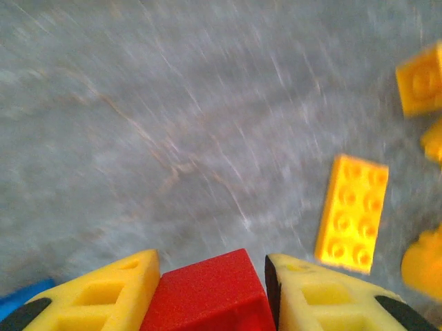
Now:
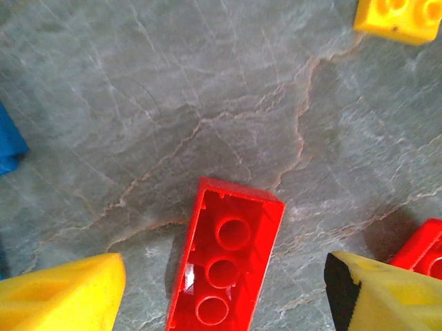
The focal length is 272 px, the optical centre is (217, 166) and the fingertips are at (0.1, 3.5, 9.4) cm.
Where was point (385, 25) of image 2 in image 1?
[333, 262]
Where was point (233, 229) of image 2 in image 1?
out of view
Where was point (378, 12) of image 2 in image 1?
[328, 253]
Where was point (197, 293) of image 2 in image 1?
out of view
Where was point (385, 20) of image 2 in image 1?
[333, 259]
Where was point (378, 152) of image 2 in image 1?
out of view
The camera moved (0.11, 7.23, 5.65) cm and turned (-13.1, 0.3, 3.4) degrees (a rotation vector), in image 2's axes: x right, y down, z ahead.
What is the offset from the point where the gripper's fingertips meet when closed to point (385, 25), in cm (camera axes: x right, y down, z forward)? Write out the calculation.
Match in image 1: (333, 262)
Lens distortion: small
Corrected for the turn = (333, 262) rotated by (13.1, -0.3, -3.4) degrees = (329, 190)
Parallax in y = 190 − 25 = 165 px
Pixels from centre = 190 − 166 = 24 px
Depth = (focal length × move down − pixels from centre × move ahead) / parallax = (272 × 7.23 − 24 × 5.65) / 165 = (1966.56 − 135.6) / 165 = 1830.96 / 165 = 11.1 cm
Right of the camera = (x − centre x) × depth / focal length = (385 − 217) × 11.1 / 272 = 6.9 cm
Down from the camera = (y − centre y) × depth / focal length = (25 − 166) × 11.1 / 272 = -5.8 cm
Offset = (right, down, depth) − fingertips = (6.9, -5.8, 11.1) − (0.1, 3.5, 9.4) = (6.8, -9.3, 1.7) cm
Between the fingers? no
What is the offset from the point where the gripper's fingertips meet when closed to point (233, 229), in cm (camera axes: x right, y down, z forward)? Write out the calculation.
Match in image 1: out of view, so can't triangulate
Depth by eye ≈ 10.5 cm
Right of the camera = (x − centre x) × depth / focal length = (233 − 217) × 10.5 / 272 = 0.6 cm
Down from the camera = (y − centre y) × depth / focal length = (229 − 166) × 10.5 / 272 = 2.4 cm
Offset = (right, down, depth) − fingertips = (0.6, 2.4, 10.5) − (0.1, 3.5, 9.4) = (0.5, -1.1, 1.1) cm
Between the fingers? maybe
